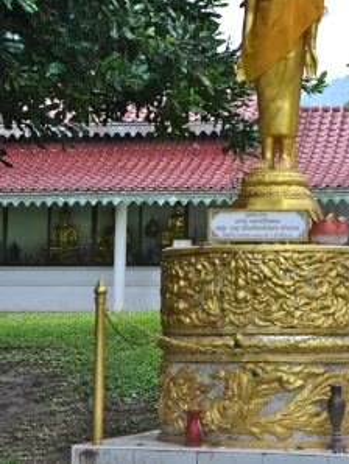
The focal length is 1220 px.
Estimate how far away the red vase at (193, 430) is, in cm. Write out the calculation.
Opposite edges: (194, 410), (194, 447)
Actual size ≈ 24.9 cm
Apparent size = 447 - 410 = 37 px
Distance from the camera = focal length × actual size / apparent size = 1220 × 24.9 / 37 = 821.0 cm
